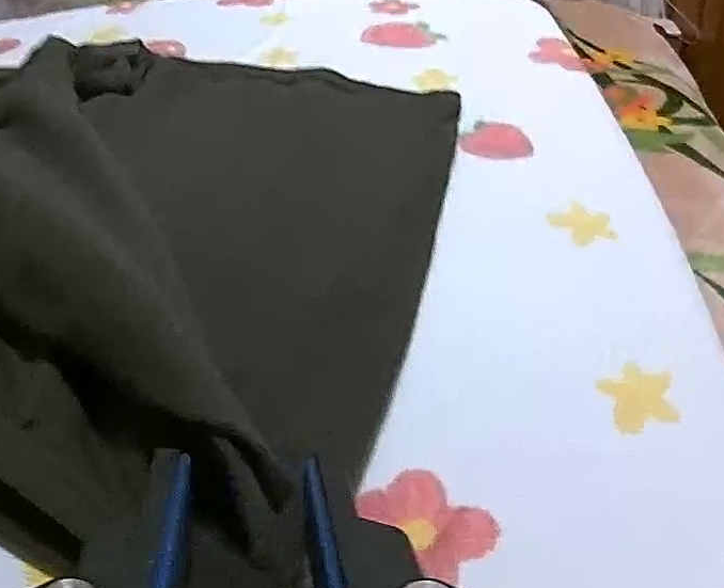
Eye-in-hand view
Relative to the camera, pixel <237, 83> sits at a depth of 30.9 cm.
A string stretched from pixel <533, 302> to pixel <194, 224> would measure 11.7 cm.
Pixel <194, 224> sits 22.5 cm from the camera.
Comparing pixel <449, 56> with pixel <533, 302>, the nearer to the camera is pixel <533, 302>.
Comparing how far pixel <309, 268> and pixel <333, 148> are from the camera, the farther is pixel <333, 148>.
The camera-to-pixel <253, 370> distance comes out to 17.9 cm.
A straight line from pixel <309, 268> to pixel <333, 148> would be 7.5 cm long.
